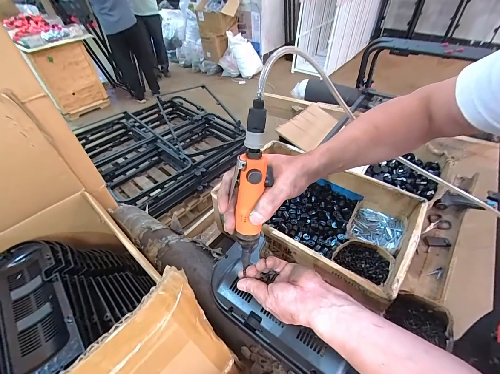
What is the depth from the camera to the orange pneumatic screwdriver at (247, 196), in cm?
33.8
